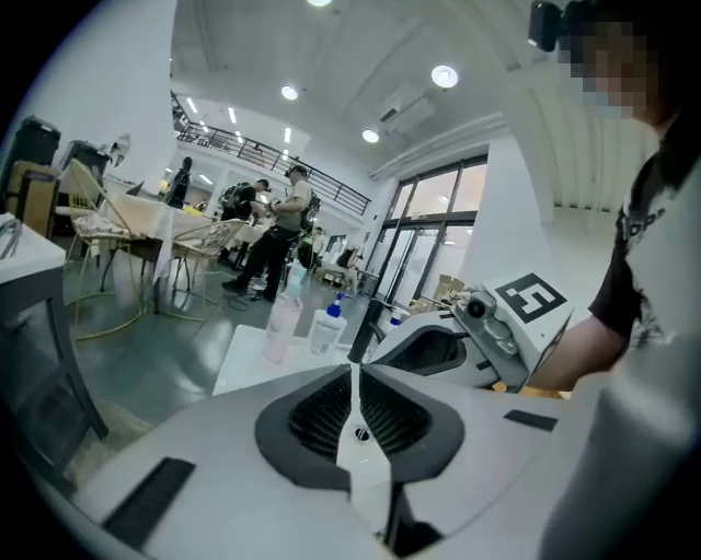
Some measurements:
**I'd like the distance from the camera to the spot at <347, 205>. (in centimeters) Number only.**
593.2

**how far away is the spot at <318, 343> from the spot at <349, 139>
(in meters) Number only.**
6.898

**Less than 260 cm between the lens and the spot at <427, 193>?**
no

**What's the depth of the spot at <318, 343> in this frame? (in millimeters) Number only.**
352

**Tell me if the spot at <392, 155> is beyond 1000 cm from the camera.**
no

